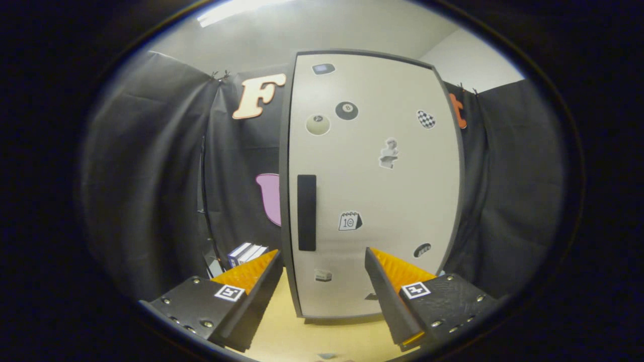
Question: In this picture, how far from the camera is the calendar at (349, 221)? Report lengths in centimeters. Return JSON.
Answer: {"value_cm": 29.9}

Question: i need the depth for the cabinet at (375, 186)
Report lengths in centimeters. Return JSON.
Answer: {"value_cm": 29.0}

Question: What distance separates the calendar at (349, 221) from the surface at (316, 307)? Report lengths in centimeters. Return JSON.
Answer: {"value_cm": 32.0}

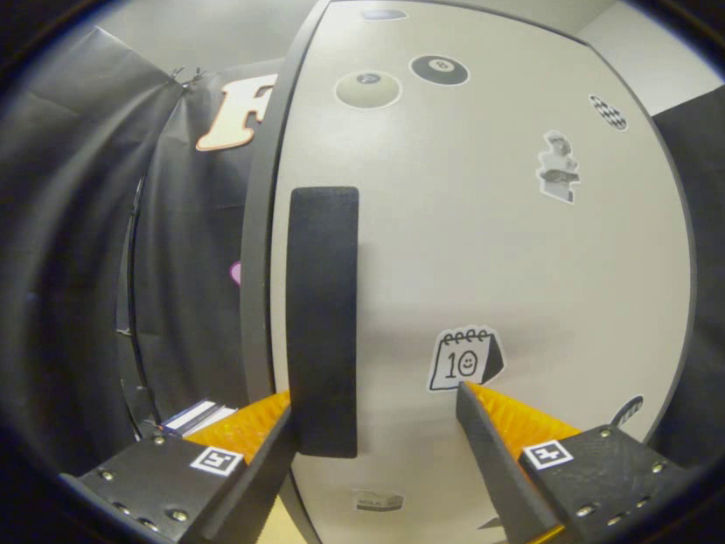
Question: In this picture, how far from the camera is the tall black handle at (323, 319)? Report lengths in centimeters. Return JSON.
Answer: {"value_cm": 11.5}

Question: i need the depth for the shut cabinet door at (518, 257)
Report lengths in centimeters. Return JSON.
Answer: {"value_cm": 14.9}

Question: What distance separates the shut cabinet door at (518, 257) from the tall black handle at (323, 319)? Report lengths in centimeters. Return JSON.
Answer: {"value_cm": 11.6}

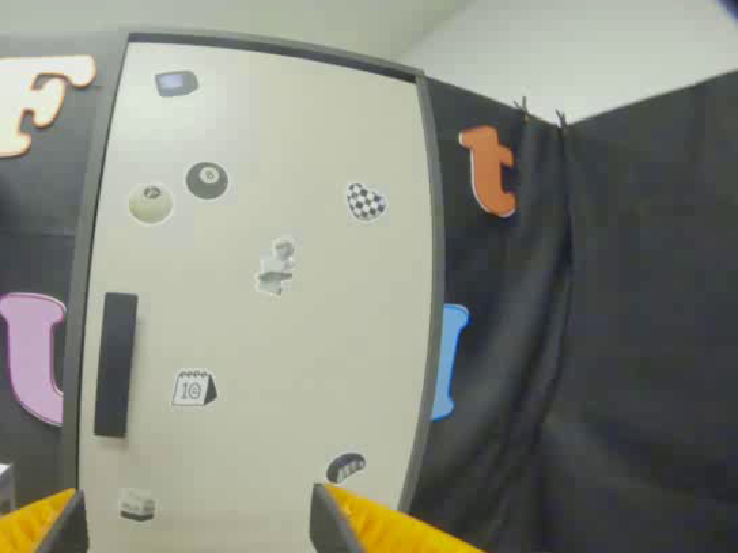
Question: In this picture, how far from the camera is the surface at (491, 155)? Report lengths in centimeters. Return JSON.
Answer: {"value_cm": 122.4}

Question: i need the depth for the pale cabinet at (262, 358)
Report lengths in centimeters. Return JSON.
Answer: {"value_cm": 42.3}

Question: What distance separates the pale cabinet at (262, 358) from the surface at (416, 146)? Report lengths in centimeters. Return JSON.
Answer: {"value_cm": 34.3}

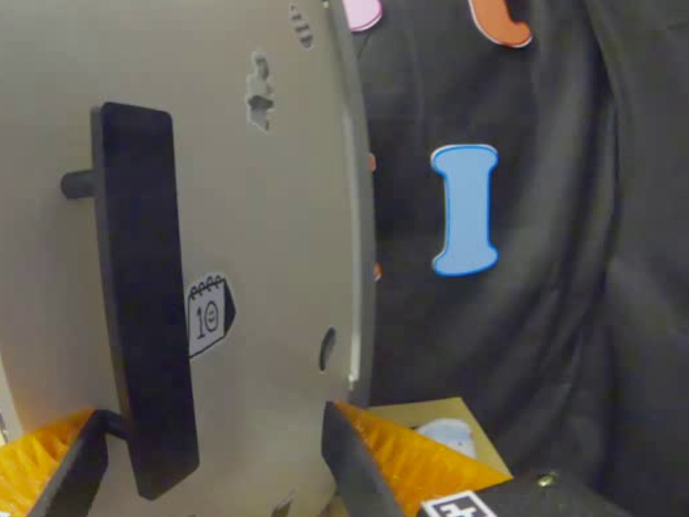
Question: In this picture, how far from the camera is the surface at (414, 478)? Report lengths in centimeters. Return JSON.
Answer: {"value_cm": 10.6}

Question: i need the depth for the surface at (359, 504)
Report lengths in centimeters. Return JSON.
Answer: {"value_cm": 11.0}

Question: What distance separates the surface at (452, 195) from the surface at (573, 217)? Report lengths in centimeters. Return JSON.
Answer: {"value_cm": 36.6}

